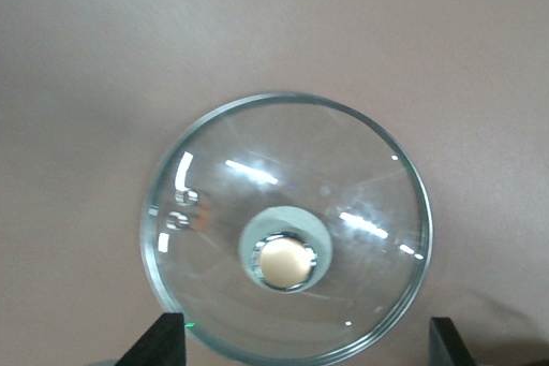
Q: Which has the narrower real-world width, the knob seen at (285, 259) or the lid seen at (341, 189)?
A: knob
Q: Up or down in the image: which way must the lid seen at (341, 189) move to reach the knob seen at (285, 259)?
A: down
